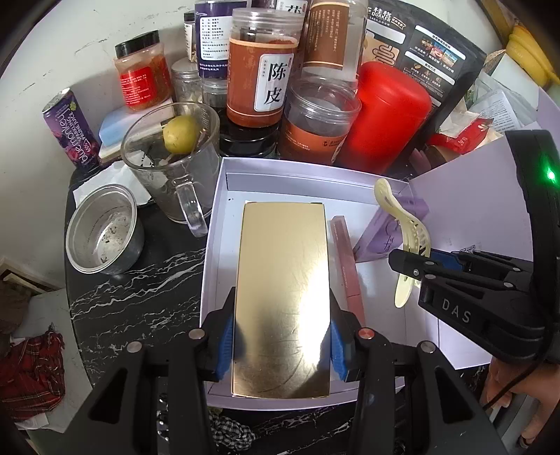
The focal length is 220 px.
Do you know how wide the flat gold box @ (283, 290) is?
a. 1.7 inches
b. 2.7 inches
a
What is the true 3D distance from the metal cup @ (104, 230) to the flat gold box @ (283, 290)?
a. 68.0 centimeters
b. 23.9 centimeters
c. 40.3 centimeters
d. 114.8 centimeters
b
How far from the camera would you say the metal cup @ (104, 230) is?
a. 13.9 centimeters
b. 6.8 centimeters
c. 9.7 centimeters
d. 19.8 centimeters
d
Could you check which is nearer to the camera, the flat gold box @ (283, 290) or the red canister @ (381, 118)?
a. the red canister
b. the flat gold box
b
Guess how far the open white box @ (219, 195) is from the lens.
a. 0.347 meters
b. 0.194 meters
b
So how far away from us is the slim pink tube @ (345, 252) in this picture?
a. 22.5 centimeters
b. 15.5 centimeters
a
